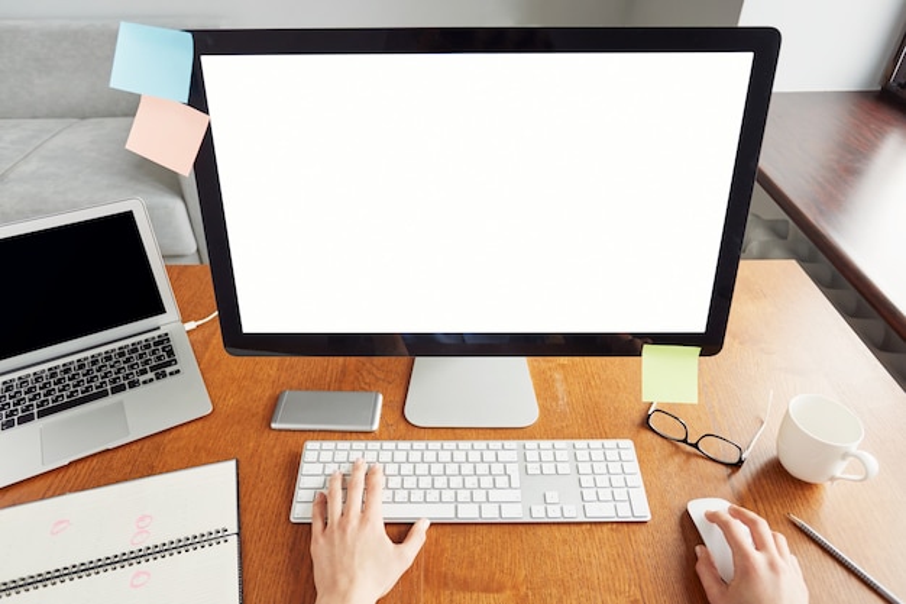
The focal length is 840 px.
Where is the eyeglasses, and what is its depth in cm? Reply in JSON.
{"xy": [704, 441], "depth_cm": 106.6}
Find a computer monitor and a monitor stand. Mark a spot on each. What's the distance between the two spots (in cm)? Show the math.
Computer monitor: pixel (476, 197), depth ≈ 94.4 cm
Monitor stand: pixel (471, 393), depth ≈ 112.2 cm
Offset in the image plane ≈ 24.0 cm
Depth offset = 112.2 - 94.4 = 17.8 cm
Distance = √(offset in the image plane² + depth offset²) = √(24.0² + 17.8²) = 29.9 cm
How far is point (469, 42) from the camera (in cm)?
87.1
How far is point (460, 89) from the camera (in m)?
0.89
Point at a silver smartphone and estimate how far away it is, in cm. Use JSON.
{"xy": [327, 410], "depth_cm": 110.0}
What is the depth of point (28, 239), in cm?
105.4
